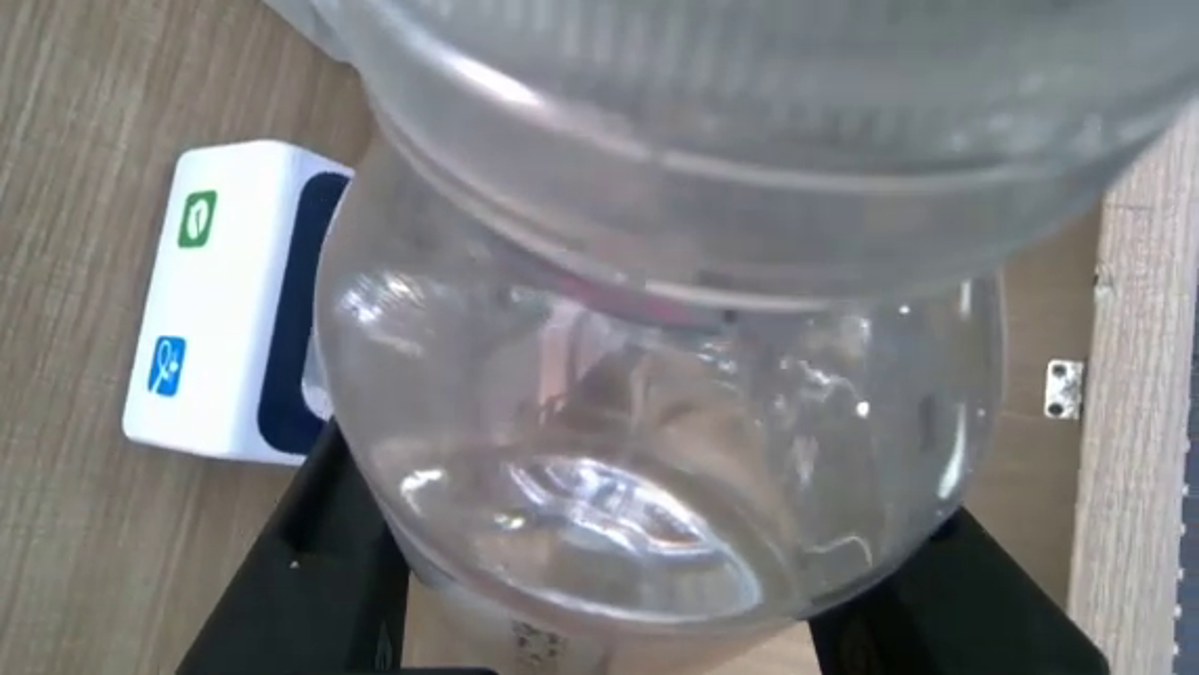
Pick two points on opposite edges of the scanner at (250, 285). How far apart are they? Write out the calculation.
Physical span ≈ 9.4 cm
Endpoints: (217, 457), (278, 142)
Span in pixels = √((278 − 217)² + (457 − 142)²) = 321 px
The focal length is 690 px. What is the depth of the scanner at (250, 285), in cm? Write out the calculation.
Depth = focal length × physical span / span in pixels = 690 × 9.4 / 321 = 20.2 cm
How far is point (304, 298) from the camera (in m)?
0.21
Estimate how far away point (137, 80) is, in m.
0.22
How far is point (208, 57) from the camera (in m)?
0.24
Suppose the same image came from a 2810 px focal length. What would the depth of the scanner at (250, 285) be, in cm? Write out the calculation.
Depth = focal length × physical span / span in pixels = 2810 × 9.4 / 321 = 82.3 cm
